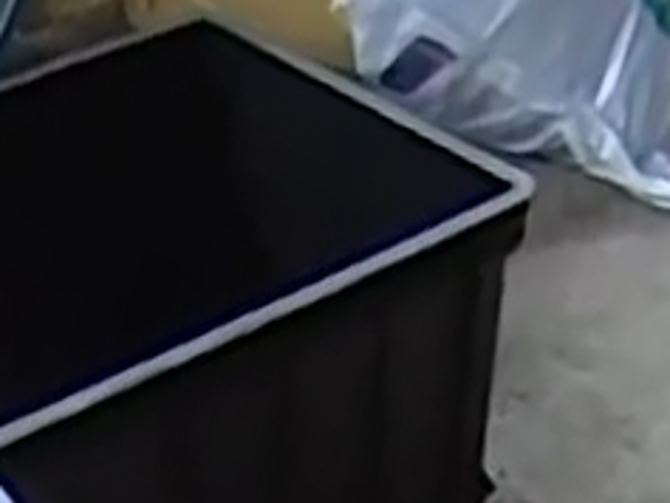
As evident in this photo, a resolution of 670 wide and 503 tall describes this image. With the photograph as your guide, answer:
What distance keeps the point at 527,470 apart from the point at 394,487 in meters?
0.150

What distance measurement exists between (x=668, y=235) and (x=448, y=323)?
0.623 m

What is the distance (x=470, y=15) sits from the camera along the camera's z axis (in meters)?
2.089

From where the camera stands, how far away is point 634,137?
2204 millimetres

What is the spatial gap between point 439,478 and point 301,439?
0.604ft

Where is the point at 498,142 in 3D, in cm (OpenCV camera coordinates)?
(19.0, -12.8, 229.3)

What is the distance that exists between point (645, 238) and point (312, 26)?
26.72 inches

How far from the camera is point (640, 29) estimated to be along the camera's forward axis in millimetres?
2137

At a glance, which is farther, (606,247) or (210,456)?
(606,247)

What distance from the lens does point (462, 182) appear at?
1708mm

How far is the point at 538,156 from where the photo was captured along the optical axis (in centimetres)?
228.3

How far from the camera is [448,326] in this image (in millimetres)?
1589

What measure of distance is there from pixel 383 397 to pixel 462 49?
0.626m

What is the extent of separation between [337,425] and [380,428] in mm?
51

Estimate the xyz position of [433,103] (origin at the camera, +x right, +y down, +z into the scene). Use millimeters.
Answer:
(109, -165, 2163)

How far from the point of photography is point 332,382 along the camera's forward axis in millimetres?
1547

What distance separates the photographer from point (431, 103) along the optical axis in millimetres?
2169

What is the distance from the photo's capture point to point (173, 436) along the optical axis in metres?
1.517

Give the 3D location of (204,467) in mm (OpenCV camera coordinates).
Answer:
(-104, 173, 1554)
